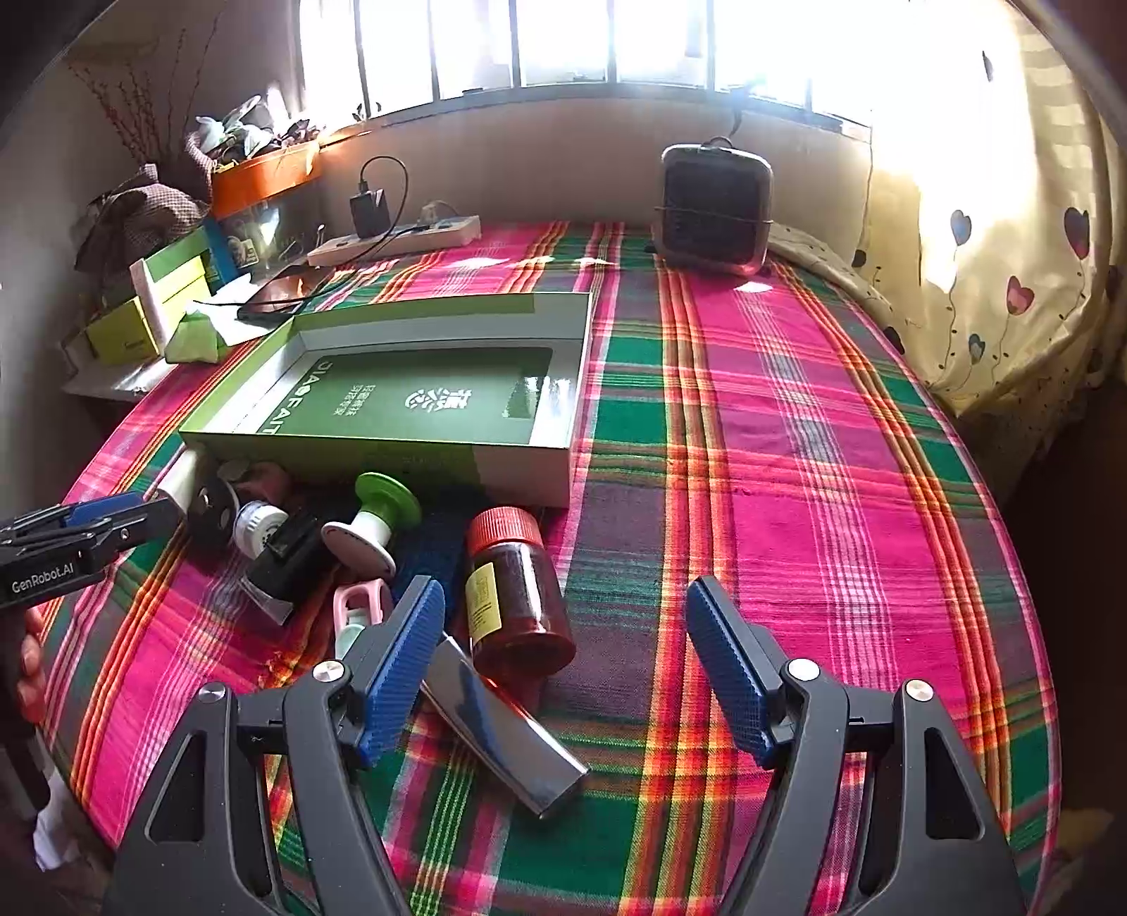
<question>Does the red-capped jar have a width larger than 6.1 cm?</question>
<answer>nope</answer>
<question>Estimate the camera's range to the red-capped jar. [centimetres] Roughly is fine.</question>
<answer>around 12 cm</answer>
